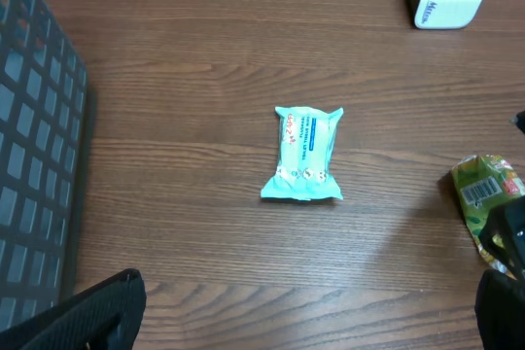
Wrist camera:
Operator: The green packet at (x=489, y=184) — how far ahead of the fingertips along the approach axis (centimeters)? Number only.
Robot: 21.4
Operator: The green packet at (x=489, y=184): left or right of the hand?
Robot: right
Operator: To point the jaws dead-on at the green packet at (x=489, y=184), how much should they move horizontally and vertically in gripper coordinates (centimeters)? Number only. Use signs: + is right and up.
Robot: [18.9, -7.7]
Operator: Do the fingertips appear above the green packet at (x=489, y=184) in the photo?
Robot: no
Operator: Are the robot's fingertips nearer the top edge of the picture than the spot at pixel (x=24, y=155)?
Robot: no
